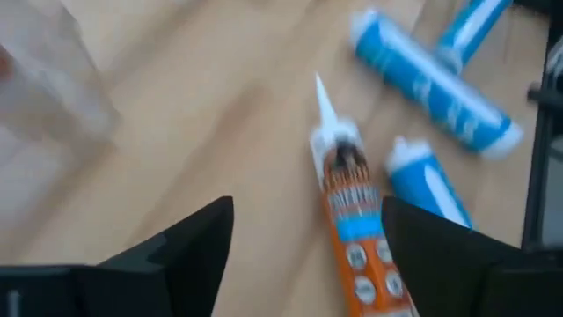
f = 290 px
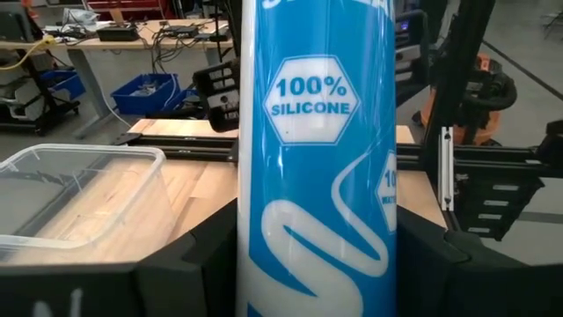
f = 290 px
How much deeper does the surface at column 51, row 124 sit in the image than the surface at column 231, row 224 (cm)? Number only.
256.8

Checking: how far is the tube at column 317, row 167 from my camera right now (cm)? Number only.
6.6

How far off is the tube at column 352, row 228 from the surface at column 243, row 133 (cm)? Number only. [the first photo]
14.4

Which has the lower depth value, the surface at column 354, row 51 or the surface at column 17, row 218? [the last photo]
surface at column 354, row 51

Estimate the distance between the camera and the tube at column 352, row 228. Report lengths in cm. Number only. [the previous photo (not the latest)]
23.3

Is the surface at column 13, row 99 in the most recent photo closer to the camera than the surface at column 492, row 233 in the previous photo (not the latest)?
Nope

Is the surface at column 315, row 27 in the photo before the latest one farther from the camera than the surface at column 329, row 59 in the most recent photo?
Yep

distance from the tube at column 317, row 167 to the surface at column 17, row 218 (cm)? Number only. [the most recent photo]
59.7

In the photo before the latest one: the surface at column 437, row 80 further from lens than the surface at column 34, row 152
Yep

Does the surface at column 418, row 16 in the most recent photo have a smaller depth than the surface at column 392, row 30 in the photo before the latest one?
Yep

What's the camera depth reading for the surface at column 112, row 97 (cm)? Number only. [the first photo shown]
28.9

